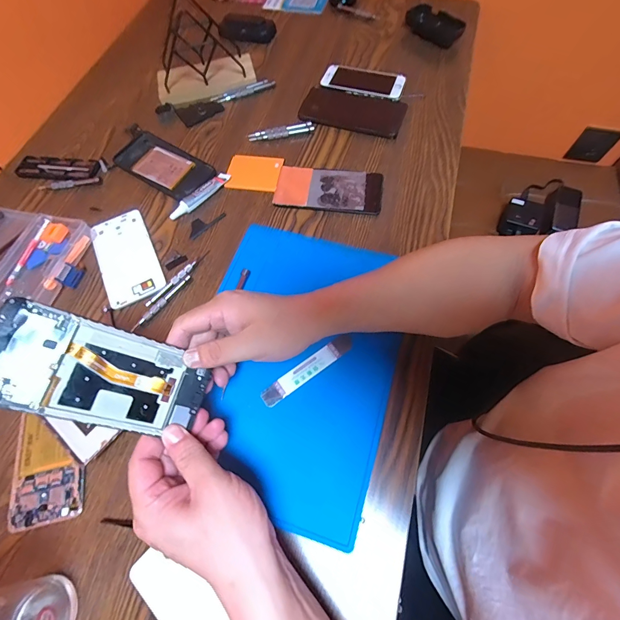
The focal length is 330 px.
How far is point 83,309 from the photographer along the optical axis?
42.0cm

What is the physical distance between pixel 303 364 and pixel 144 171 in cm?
38.9

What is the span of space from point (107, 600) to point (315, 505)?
203mm

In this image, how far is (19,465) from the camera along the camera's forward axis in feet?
1.131

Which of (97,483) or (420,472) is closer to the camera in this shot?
(97,483)

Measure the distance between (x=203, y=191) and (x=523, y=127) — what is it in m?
0.932

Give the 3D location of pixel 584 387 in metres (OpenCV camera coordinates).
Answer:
(0.251, 0.071, 0.306)

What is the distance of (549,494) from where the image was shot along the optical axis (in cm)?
31.0

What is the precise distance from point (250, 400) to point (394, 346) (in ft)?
0.548

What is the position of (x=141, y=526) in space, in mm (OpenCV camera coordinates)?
(-116, 149, 230)

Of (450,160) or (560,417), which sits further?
(450,160)

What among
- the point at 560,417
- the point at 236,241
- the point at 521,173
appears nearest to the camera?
the point at 560,417

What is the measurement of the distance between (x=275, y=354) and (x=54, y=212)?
1.455 ft

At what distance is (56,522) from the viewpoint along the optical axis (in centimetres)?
32.4

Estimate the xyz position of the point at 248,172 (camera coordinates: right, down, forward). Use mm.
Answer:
(-93, -207, 506)

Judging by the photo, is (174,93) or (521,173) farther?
(521,173)

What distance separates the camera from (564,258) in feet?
0.991

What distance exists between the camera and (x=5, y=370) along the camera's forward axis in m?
0.222

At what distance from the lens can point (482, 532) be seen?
342mm

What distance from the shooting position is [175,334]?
0.283 m

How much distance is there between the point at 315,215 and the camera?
466 mm

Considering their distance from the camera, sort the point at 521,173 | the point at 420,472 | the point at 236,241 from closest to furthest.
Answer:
the point at 236,241 < the point at 420,472 < the point at 521,173

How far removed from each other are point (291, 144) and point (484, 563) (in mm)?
580
